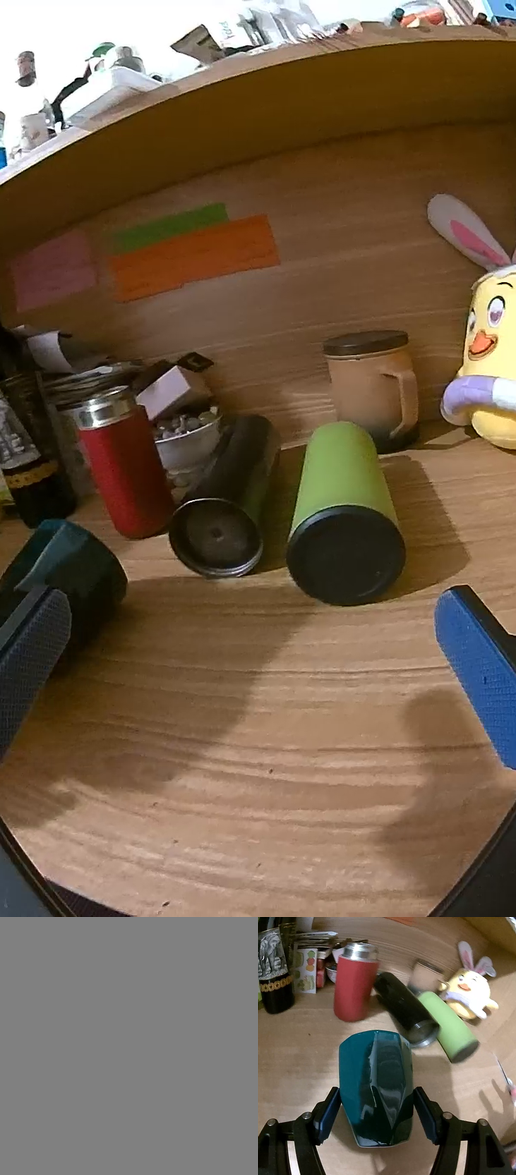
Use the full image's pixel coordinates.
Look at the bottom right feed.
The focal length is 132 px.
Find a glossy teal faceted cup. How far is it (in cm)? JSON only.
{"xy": [375, 1087], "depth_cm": 8.9}
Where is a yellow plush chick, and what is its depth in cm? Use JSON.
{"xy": [468, 992], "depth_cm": 29.2}
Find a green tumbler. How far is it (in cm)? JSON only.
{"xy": [451, 1028], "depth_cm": 20.2}
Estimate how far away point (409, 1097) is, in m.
0.096
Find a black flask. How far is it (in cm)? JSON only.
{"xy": [405, 1009], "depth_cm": 19.1}
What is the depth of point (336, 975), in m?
0.159
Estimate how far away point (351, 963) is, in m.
0.137
